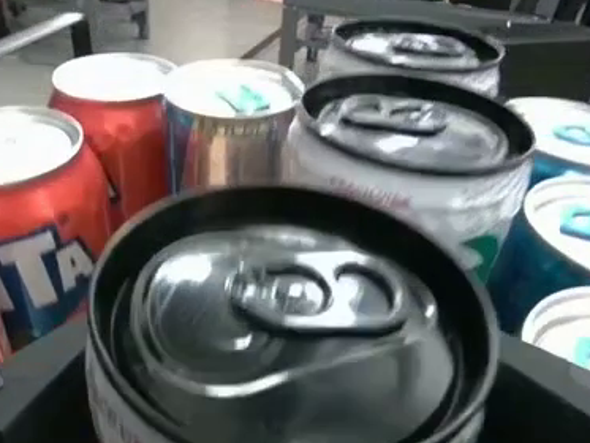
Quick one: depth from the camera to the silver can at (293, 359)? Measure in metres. 0.064
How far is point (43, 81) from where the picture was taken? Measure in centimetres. 259.9
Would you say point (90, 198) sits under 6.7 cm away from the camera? no
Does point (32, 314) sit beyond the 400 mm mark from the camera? no
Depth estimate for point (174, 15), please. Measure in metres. 3.676
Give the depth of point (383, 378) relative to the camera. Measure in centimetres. 6.6
